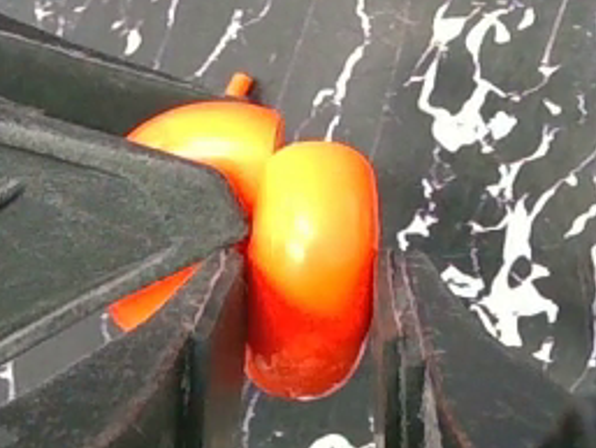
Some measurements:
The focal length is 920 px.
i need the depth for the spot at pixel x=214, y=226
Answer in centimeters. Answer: 14.7 centimeters
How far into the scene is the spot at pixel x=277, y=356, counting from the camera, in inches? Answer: 5.9 inches
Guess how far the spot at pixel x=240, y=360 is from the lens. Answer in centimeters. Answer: 13.5 centimeters
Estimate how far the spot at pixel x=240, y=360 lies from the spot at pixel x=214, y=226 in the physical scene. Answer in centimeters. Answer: 2.3 centimeters
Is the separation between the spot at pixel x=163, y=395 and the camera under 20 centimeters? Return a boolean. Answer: True
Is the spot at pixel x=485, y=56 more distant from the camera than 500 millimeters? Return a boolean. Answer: False
